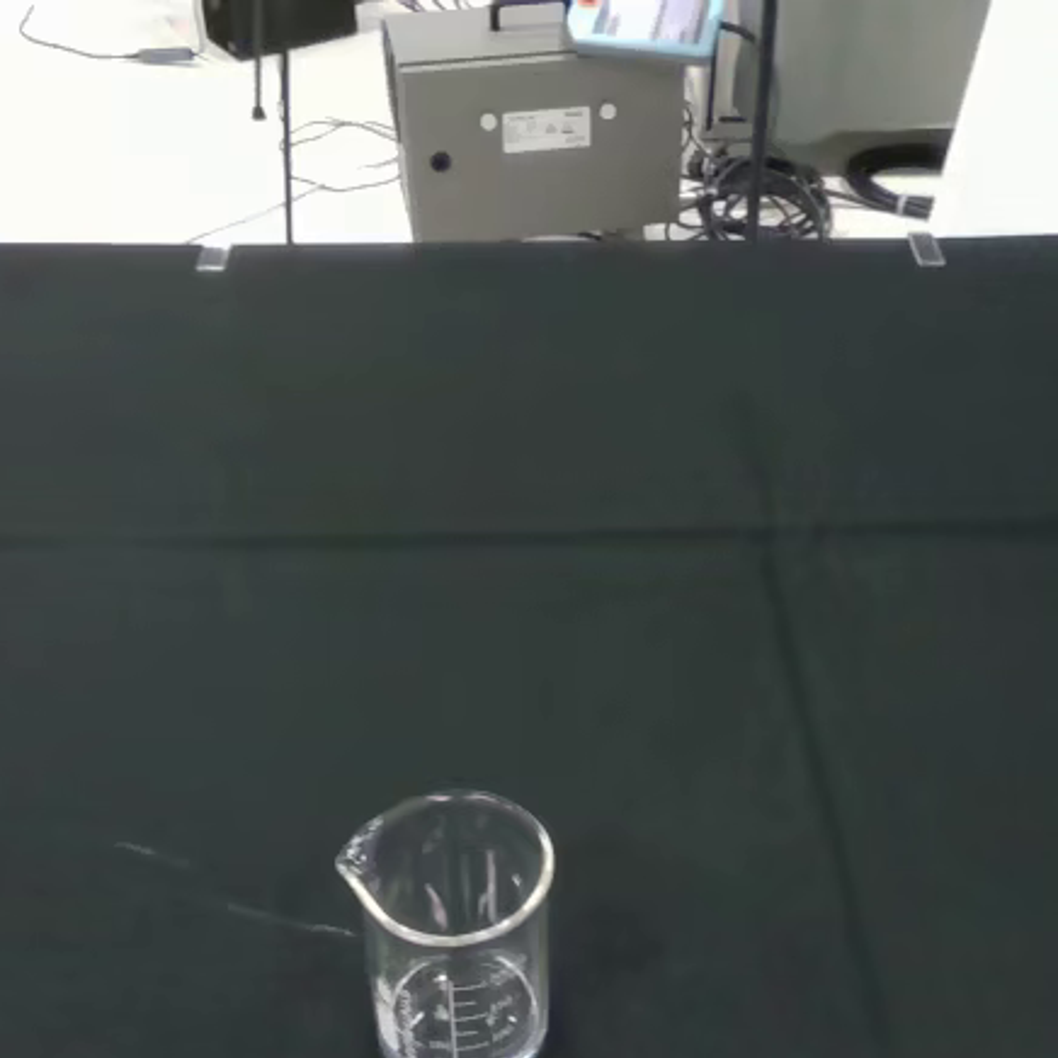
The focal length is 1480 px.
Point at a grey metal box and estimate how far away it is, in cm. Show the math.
Location: (527, 151)
Edge pixels: (399, 127), (680, 119)
Apparent size = sqrt((680 - 399)^2 + (127 - 119)^2) = 281 px
Actual size ≈ 38.4 cm
Distance = focal length * actual size / apparent size = 1480 * 38.4 / 281 = 202.2 cm
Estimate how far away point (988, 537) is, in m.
0.801
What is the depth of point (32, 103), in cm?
275.6
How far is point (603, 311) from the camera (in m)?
0.981
